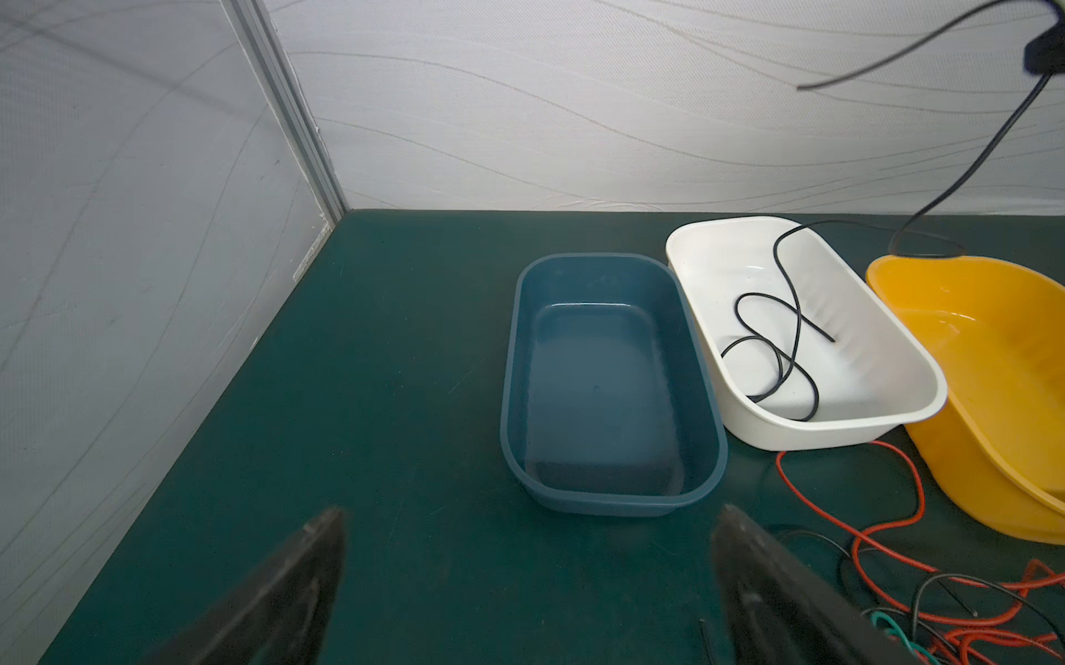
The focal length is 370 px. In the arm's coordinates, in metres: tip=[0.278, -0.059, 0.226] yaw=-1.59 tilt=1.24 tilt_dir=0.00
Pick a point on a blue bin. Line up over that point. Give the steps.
Blue bin: pixel (612, 433)
Where the gripper would land: (536, 642)
Gap right in the picture: about 0.072 m
Gap up in the picture: about 0.137 m
Picture right, in the arm's axes = (cos(yaw), sin(yaw)) = (cos(-1.59), sin(-1.59)) = (-0.019, -1.000)
Picture up, in the arm's axes = (-sin(yaw), cos(yaw)) = (1.000, -0.019)
Move = gap right * picture right + gap up * picture up = 0.072 * (-0.019, -1.000) + 0.137 * (1.000, -0.019) = (0.136, -0.075) m
New position = tip + move = (0.278, -0.059) + (0.136, -0.075) = (0.414, -0.134) m
Length of the move = sqrt(0.136^2 + (-0.075)^2) = 0.155 m
Already lined up (within 0.02 m)? 0.155 >= 0.02, so no
